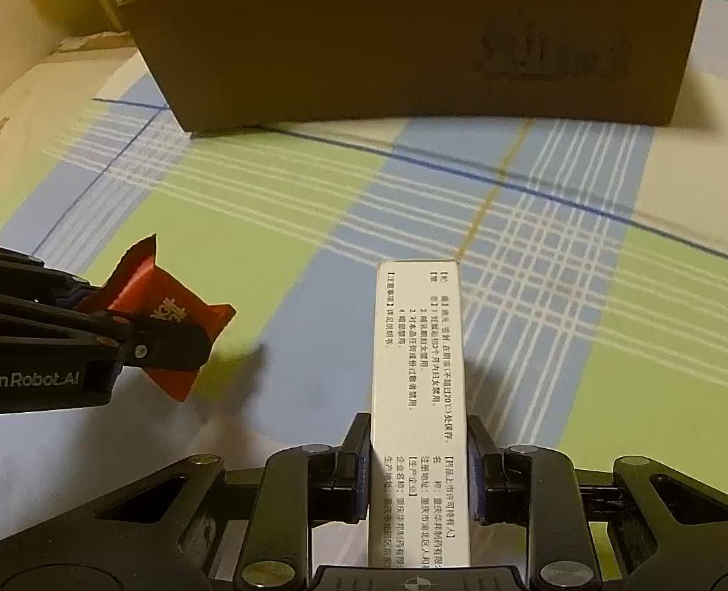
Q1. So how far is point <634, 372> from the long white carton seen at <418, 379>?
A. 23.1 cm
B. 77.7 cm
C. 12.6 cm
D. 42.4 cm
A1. C

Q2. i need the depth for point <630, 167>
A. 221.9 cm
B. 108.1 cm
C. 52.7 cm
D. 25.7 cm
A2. D

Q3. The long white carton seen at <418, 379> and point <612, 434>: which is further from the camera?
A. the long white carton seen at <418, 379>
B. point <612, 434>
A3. B

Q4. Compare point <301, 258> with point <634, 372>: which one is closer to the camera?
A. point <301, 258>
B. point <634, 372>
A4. B

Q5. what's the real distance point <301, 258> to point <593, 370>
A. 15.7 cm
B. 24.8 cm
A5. A

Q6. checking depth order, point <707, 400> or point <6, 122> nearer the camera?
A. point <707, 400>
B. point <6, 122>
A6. A

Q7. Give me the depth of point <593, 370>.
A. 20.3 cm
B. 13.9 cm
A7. A

